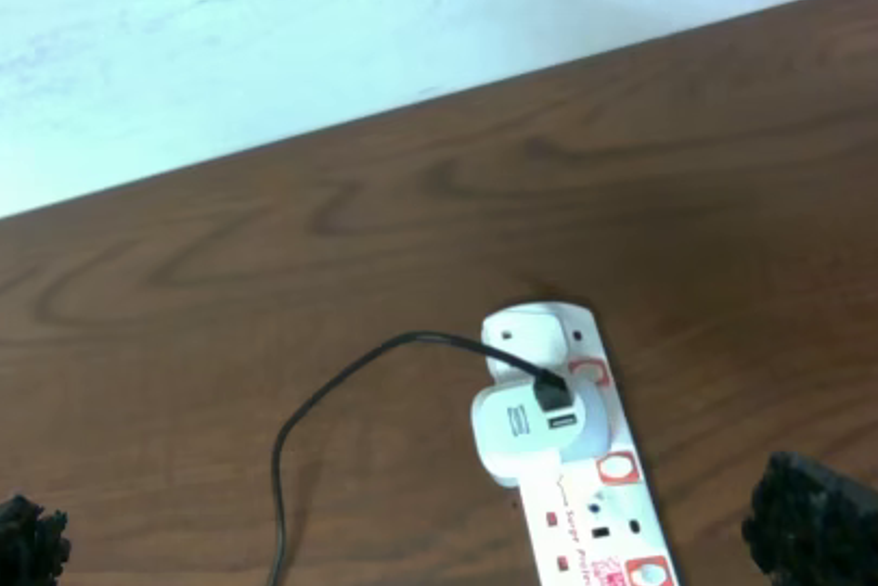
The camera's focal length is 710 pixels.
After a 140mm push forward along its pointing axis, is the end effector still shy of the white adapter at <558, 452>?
Yes
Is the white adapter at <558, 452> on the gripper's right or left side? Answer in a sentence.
To reach the white adapter at <558, 452>, the hand has to go right.
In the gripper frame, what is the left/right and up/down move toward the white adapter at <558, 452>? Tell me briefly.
The gripper should go 89mm to the right and 150mm down.
